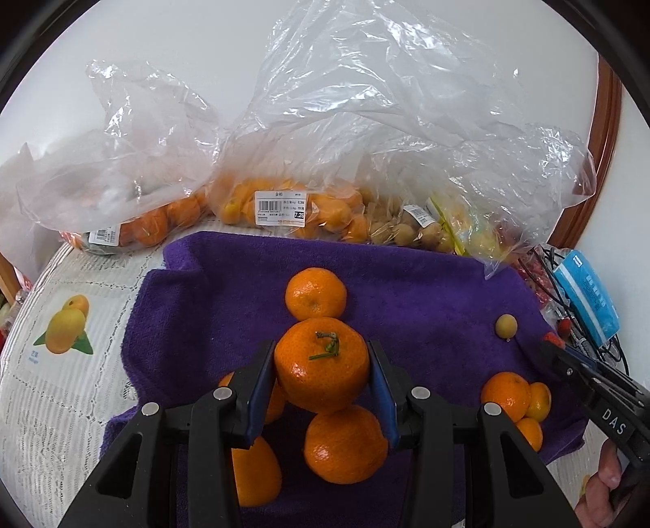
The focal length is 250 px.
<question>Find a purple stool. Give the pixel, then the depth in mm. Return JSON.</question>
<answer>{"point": null, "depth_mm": null}</answer>
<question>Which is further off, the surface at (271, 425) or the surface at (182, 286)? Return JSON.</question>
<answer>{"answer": "surface at (182, 286)"}</answer>
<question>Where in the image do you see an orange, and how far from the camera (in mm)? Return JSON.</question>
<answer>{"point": [321, 364], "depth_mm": 91}</answer>
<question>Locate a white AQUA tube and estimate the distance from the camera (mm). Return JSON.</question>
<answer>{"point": null, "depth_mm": null}</answer>
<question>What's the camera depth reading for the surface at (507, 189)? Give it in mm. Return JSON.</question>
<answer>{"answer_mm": 146}</answer>
